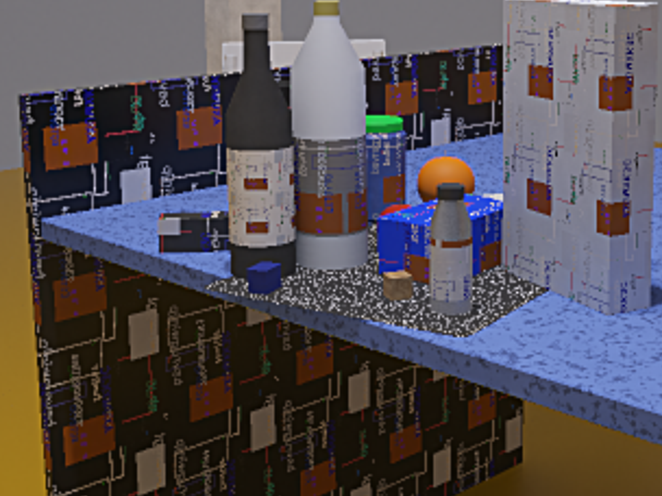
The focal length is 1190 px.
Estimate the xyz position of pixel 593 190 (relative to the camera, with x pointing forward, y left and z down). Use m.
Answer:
(1.207, -0.269, -0.059)

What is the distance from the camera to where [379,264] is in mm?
1385

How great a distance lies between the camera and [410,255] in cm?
135.3

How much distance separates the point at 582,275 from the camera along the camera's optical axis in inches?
49.00

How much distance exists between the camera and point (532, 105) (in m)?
1.287

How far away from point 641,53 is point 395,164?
516 millimetres

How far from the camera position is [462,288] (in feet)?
4.030

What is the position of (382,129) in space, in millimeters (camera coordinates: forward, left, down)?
(1601, -69, -160)

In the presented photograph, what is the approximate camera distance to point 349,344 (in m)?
2.162

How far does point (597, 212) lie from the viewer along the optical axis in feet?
3.954

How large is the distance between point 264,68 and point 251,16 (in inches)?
2.37

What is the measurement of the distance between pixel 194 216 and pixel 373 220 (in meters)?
0.260

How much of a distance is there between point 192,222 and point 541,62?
0.491 metres

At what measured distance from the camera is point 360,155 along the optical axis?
139.7cm

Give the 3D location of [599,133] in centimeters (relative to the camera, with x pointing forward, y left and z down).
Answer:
(118.4, -27.1, -11.5)

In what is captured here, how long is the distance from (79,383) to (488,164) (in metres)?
0.760

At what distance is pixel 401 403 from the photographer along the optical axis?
2283 mm
